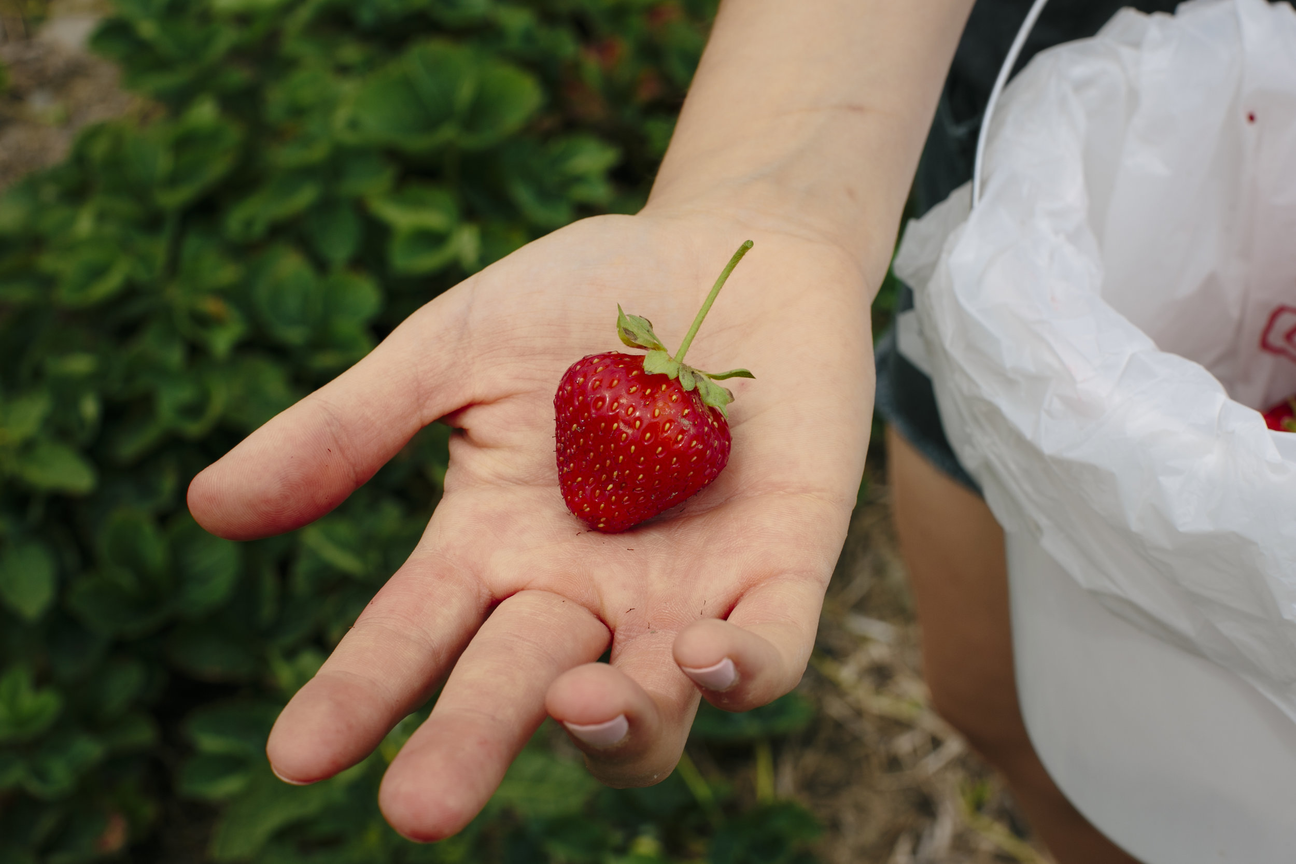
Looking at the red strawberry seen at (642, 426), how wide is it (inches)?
Around 1.5 in.
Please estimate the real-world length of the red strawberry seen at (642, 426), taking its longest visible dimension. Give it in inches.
Around 2.6 in.
